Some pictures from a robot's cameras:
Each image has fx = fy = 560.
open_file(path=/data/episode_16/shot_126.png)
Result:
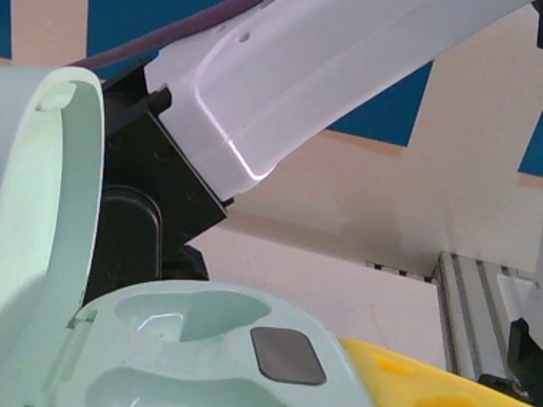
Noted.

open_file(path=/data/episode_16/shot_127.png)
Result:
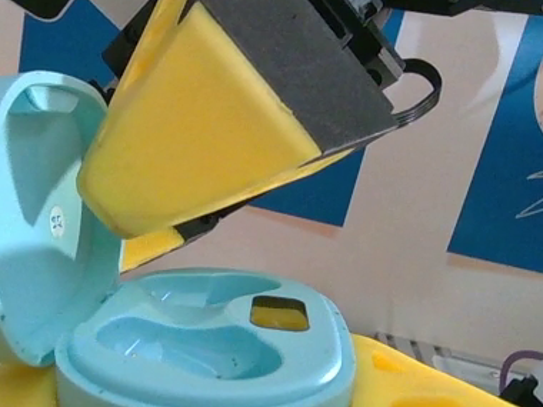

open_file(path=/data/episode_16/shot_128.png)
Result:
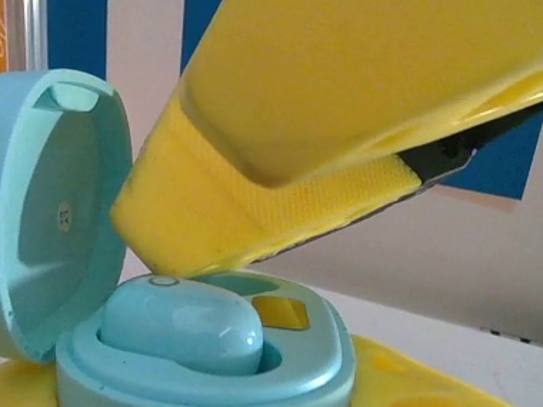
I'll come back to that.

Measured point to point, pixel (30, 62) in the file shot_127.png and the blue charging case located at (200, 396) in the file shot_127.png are 65.6 centimeters apart.
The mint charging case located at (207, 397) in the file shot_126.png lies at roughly 6.7 centimeters from the camera.
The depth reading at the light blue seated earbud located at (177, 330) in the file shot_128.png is 6.7 centimeters.
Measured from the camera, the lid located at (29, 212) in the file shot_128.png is 7.6 centimeters away.
